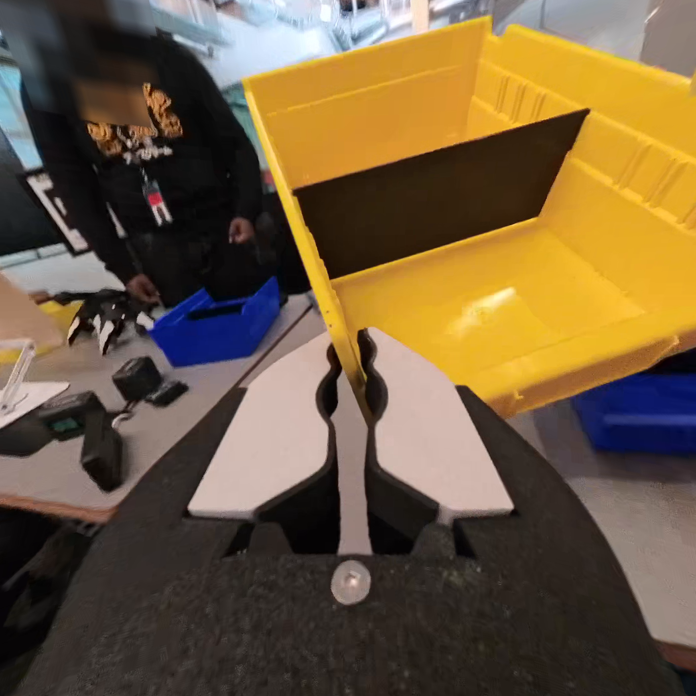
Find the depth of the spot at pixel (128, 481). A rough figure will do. 17 inches
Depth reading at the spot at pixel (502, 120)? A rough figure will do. 11 inches
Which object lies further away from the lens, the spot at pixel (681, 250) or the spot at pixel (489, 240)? The spot at pixel (489, 240)
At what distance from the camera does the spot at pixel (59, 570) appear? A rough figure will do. 42 inches
